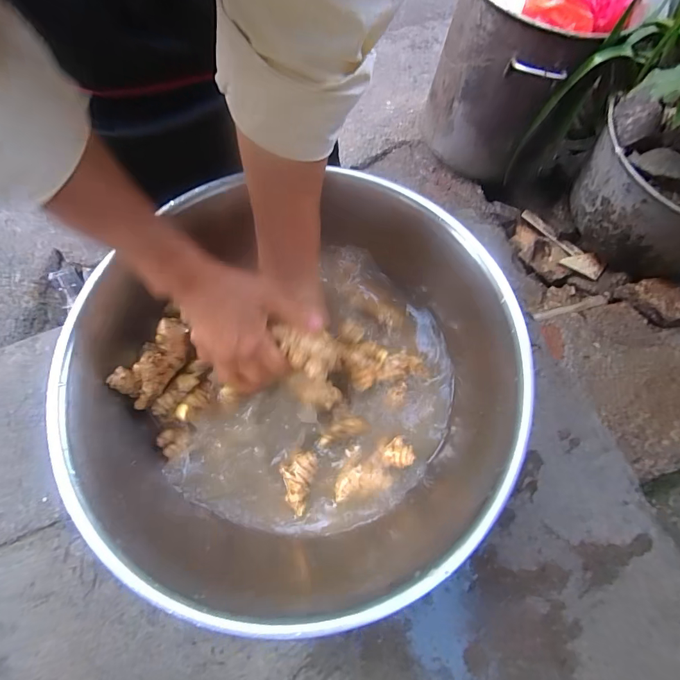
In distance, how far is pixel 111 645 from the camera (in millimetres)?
368

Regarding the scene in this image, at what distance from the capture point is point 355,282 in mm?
462

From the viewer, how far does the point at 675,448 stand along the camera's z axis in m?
0.65

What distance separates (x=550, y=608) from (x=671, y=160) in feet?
2.35

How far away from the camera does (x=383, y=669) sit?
348 millimetres

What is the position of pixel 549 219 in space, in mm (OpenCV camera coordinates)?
(535, -309, 984)

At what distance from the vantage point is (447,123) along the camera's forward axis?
904 mm

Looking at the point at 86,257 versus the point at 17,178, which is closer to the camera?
the point at 17,178

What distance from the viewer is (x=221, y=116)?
418 millimetres

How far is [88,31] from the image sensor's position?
13.40 inches

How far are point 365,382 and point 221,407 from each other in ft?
0.51

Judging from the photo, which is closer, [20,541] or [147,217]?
[147,217]

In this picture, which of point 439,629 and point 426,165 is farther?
point 426,165

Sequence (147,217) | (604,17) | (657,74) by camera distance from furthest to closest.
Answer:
1. (604,17)
2. (657,74)
3. (147,217)

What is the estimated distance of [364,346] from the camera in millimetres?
412

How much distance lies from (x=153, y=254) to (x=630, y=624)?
0.52 meters

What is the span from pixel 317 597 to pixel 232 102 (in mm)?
455

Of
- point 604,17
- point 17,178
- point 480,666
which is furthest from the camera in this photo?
point 604,17

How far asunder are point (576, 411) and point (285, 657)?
39.1 cm

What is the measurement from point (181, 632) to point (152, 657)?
0.104ft

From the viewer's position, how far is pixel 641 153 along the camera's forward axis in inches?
26.56

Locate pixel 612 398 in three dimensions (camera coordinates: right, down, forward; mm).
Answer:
(497, 106, 704)

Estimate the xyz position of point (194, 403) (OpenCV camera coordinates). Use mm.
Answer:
(-148, 64, 393)
